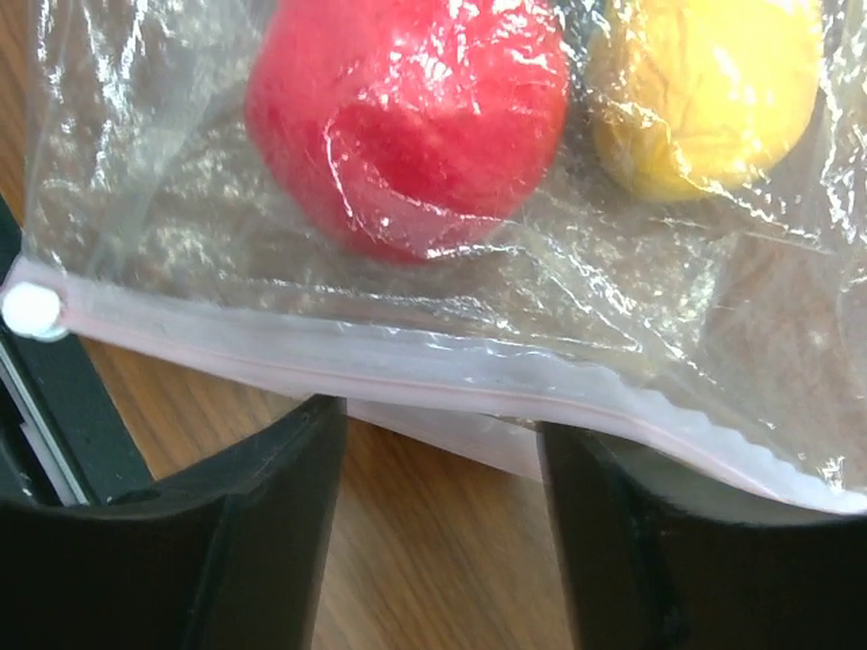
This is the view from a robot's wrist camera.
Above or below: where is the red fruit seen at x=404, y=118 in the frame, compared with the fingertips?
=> above
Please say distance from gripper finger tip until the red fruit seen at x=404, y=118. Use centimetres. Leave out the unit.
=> 7.4
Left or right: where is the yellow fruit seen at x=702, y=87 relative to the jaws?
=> right
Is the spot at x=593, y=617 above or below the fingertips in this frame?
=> below
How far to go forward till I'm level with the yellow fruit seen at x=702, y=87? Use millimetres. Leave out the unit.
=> 51
